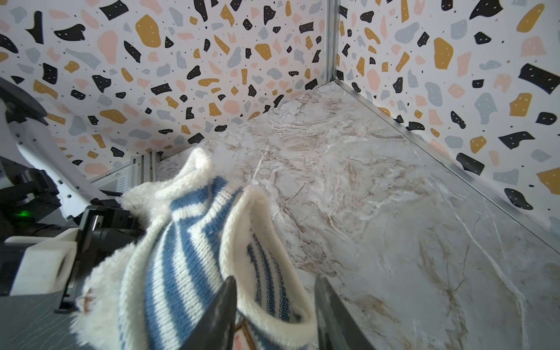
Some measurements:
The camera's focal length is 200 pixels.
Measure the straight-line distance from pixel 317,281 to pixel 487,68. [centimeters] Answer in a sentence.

Pixel 317,281 and pixel 487,68 sit about 52.4 centimeters from each other.

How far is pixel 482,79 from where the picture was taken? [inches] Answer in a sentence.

The z-distance from the camera to pixel 482,79 is 15.1 inches.

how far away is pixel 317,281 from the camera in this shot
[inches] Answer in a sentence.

The estimated depth of pixel 317,281 from the camera is 3.6 inches.

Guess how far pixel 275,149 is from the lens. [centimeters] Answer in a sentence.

The distance from the camera to pixel 275,149 is 60.3 centimeters.

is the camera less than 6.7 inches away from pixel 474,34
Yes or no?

no

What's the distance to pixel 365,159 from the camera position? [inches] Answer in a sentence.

The range from the camera to pixel 365,159 is 20.7 inches.

